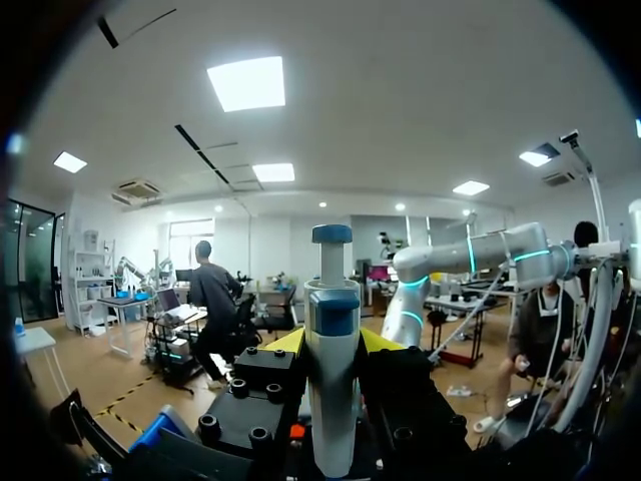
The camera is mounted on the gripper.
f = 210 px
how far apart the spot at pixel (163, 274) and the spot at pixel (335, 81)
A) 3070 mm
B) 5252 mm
B) 5252 mm
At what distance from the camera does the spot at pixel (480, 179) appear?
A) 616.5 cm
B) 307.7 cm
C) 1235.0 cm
B) 307.7 cm
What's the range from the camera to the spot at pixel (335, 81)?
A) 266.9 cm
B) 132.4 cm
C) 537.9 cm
B) 132.4 cm
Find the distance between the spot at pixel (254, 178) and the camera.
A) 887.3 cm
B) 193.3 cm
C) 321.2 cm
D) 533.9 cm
C) 321.2 cm
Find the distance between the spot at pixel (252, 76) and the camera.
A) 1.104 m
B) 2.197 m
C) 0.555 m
A) 1.104 m
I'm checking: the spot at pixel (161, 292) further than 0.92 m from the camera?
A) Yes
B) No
A) Yes
